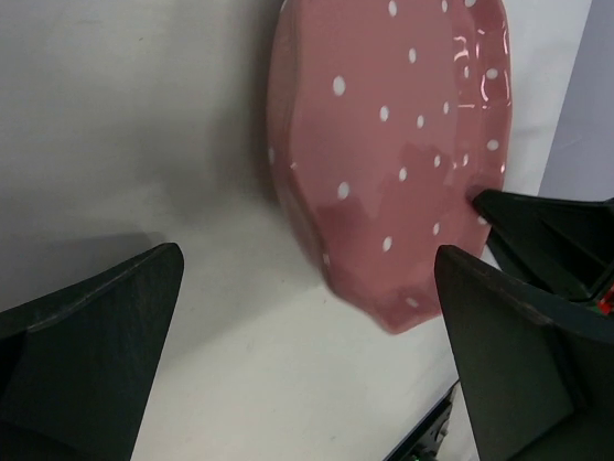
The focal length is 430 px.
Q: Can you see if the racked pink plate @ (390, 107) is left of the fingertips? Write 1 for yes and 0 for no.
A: 0
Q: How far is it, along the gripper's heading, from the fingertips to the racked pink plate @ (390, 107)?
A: The racked pink plate @ (390, 107) lies ahead of the gripper tips, along the gripper axis, by 3.3 inches.
